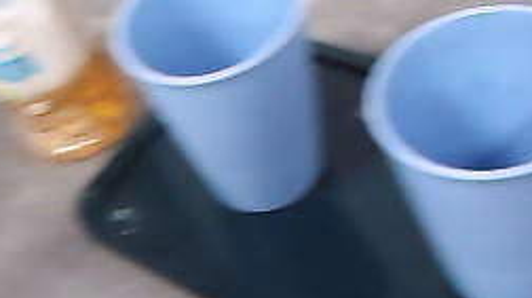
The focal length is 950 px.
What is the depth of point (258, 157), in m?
0.423
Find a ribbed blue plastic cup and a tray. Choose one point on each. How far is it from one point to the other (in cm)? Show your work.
Ribbed blue plastic cup: at (490, 104), depth ~ 38.0 cm
Tray: at (336, 273), depth ~ 42.7 cm
Gap in the image plane ~ 9.2 cm
Depth gap = 42.7 - 38.0 = 4.7 cm
Distance = sqrt(gap in the image plane**2 + depth gap**2) = sqrt(9.2**2 + 4.7**2) = 10.3 cm
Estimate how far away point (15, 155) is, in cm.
54.4
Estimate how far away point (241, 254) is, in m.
0.449
